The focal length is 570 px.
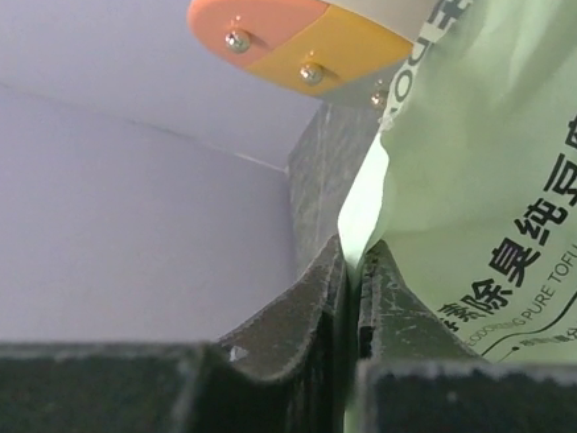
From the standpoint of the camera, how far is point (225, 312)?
2.436 feet

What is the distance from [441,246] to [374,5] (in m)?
0.340

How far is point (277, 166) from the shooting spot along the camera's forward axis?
3.201 feet

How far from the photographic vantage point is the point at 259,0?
0.440 meters

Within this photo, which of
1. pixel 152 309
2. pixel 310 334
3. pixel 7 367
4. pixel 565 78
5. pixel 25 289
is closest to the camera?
pixel 7 367

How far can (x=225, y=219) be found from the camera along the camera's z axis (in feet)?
2.773

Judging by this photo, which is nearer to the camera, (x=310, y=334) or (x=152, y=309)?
(x=310, y=334)

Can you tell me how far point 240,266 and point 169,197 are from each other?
140 mm

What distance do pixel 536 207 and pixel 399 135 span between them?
42 mm

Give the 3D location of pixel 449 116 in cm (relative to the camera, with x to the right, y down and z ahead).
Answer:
(3.8, -2.3, 12.9)

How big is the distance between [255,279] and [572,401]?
77.2cm

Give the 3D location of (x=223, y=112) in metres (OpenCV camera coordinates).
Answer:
(-0.095, -0.158, 0.888)

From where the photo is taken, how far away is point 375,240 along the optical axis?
0.124 meters

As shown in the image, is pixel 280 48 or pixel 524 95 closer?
pixel 524 95

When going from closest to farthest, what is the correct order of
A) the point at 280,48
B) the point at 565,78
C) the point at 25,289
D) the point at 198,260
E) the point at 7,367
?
the point at 7,367
the point at 565,78
the point at 280,48
the point at 25,289
the point at 198,260

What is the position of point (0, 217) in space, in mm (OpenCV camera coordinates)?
(-320, -1, 705)

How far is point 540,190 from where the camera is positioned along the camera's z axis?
0.444 ft

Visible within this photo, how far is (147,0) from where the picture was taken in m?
0.743

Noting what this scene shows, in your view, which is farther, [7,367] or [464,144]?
[464,144]

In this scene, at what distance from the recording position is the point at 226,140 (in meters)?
0.931

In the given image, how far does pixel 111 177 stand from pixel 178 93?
0.507 feet

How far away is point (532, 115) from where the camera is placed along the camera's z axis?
131 millimetres

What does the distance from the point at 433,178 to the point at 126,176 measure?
737mm
